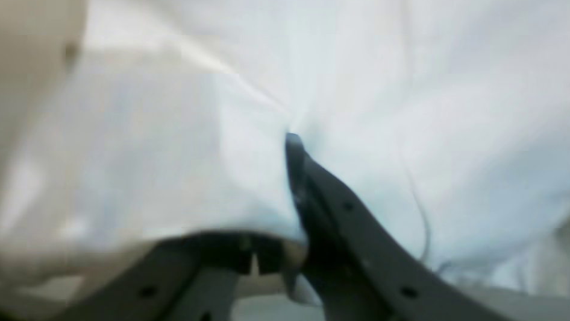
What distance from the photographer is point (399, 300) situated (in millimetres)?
56

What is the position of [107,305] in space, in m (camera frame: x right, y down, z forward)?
(-0.031, 0.025, 0.058)

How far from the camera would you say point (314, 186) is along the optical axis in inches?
3.85

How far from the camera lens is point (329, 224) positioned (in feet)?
0.27

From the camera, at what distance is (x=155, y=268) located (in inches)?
2.81

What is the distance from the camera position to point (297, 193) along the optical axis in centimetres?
10.0

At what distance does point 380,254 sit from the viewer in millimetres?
70

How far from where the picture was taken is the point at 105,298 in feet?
0.20

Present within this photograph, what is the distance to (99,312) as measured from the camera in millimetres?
56

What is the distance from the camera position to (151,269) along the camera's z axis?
71 millimetres
